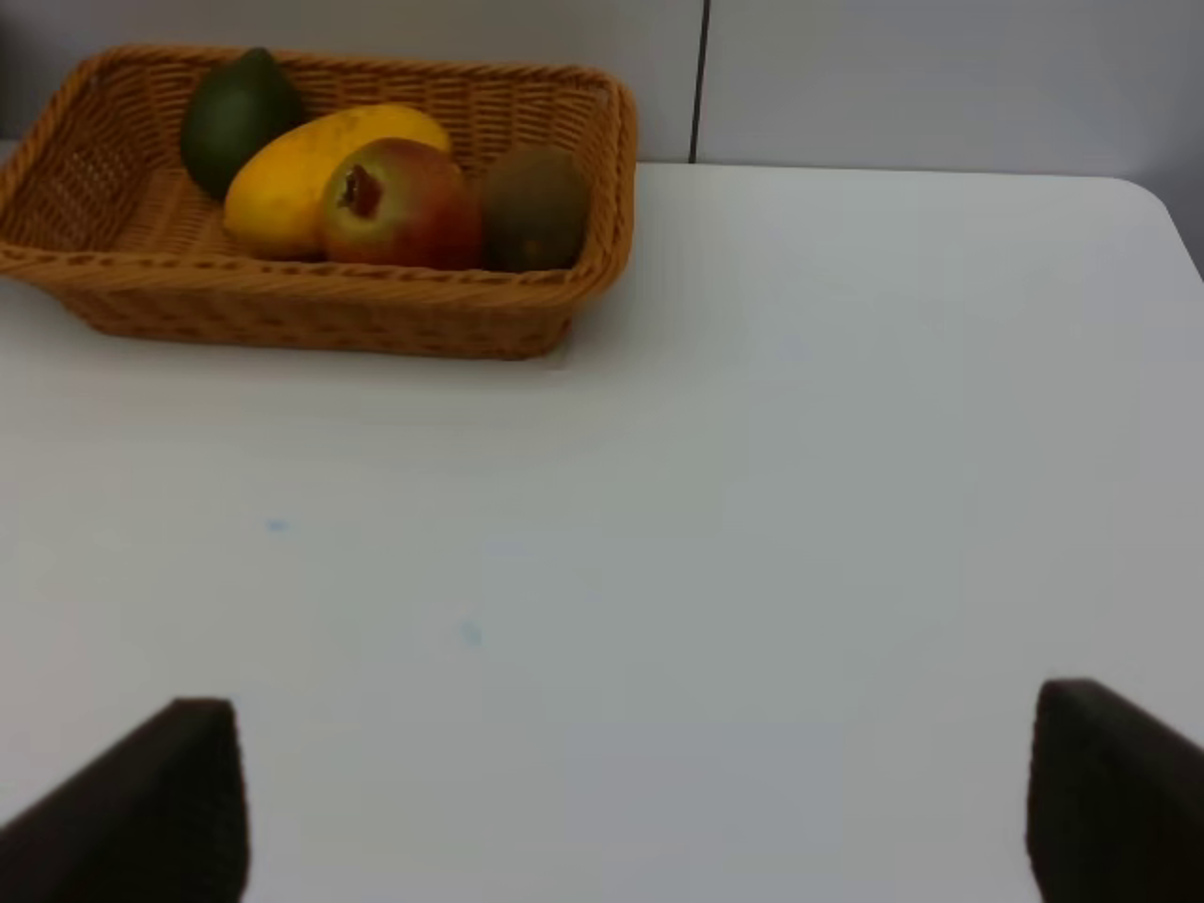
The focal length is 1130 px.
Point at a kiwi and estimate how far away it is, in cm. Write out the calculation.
Location: (533, 192)
Edges: (484, 209), (587, 209)
Apparent size = 587 - 484 = 103 px
Physical size ≈ 5.1 cm
Depth = focal length × physical size / apparent size = 1130 × 5.1 / 103 = 56.0 cm
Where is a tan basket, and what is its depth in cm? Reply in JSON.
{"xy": [106, 224], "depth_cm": 60.5}
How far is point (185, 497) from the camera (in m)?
0.493
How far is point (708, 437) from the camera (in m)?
0.526
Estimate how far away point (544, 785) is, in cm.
40.5
